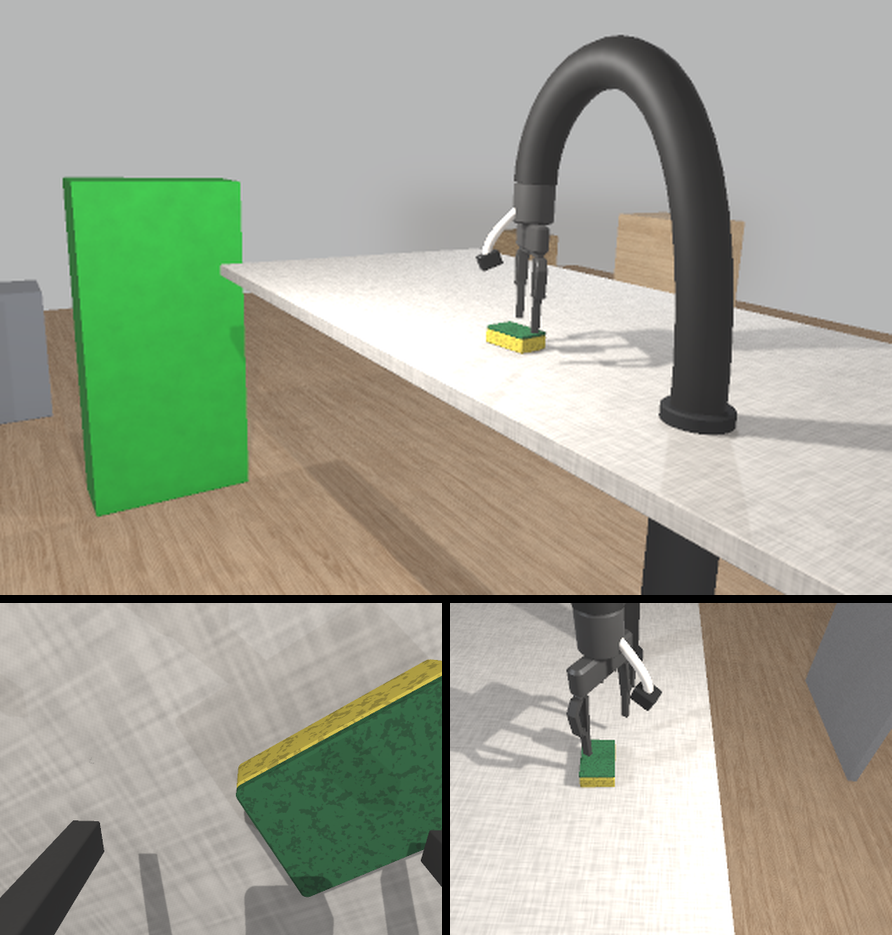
Let me know whether the sponge at (x=376, y=776) is farther from the camera than 30cm. (Y/N)
N
how far away is the point at (x=177, y=847) from the camera in this shot
Answer in a sentence.
It's about 16.6cm away.
How far is the point at (x=196, y=857) from where the picture was taken? Tell me briefly.
Estimated at 16.7cm.
distance camera the point at (x=241, y=669)
Tell me briefly.
Roughly 13.2cm.
Next: the point at (x=264, y=686) or the point at (x=328, y=907), which is closer to the camera? Tell me briefly.
The point at (x=264, y=686), by the look of it.
What's the z-distance of the point at (x=220, y=731) from the camera? Answer in a sentence.
Its depth is about 14.2cm.
